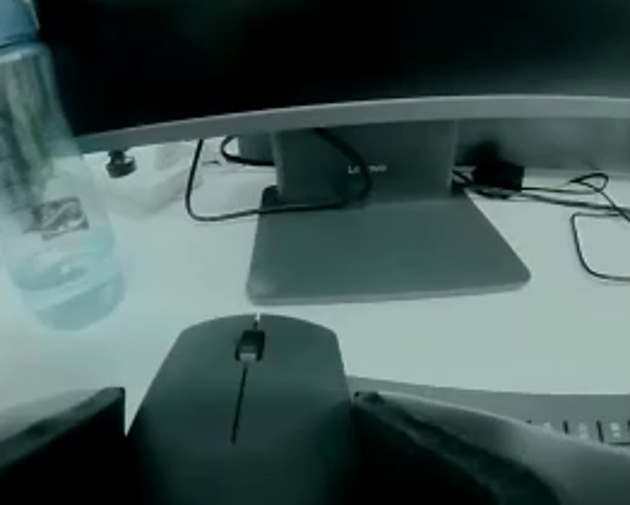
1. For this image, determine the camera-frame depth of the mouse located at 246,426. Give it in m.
0.080 m
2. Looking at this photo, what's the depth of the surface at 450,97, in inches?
9.7 in
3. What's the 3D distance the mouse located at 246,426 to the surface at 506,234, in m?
0.315 m
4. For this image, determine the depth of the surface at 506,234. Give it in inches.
12.8 in
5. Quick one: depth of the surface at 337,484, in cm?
7.7 cm
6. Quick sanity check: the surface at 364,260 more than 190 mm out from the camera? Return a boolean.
true
